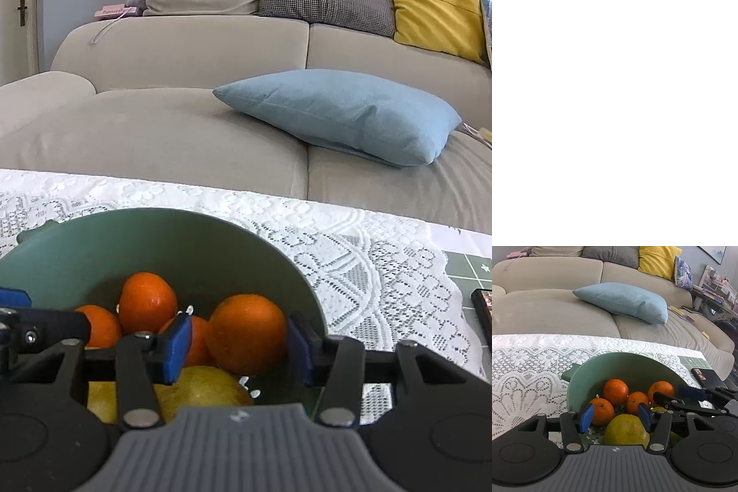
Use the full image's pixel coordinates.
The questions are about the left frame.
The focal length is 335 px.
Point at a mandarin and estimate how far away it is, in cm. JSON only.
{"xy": [247, 334], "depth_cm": 16.1}
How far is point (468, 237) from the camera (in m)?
0.381
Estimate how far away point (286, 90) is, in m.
0.575
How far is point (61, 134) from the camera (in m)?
0.592
